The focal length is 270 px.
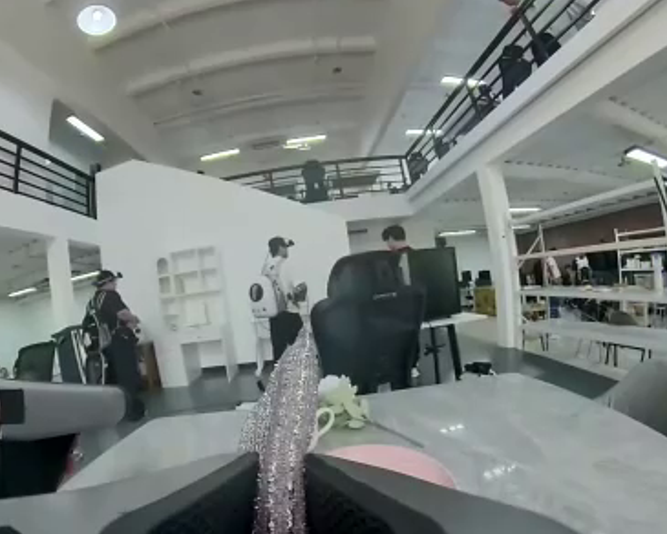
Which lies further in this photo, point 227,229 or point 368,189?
point 368,189

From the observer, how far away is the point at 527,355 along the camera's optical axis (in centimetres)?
280.9

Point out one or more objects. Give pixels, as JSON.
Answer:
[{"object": "silvery mesh scrubber", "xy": [282, 465]}]

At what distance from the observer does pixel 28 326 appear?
2718 millimetres

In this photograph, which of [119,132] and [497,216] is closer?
[497,216]

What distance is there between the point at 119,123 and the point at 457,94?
5586mm

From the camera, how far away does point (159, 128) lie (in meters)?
5.044

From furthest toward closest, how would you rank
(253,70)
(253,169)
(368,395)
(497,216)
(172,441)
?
(253,169) > (253,70) > (497,216) > (368,395) > (172,441)

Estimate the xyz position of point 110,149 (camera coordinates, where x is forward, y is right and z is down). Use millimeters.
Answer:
(4158, -4054, -2454)

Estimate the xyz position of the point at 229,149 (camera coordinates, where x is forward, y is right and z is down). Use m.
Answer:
(5.332, -2.031, -2.476)

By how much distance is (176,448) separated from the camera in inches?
19.35

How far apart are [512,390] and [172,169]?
4.730 meters

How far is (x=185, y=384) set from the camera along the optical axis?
10.365 ft

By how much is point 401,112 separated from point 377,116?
46.0 cm

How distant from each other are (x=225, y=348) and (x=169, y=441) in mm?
3164

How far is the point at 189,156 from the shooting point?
17.161ft

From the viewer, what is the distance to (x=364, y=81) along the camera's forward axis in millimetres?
5140

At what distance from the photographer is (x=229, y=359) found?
136.50 inches
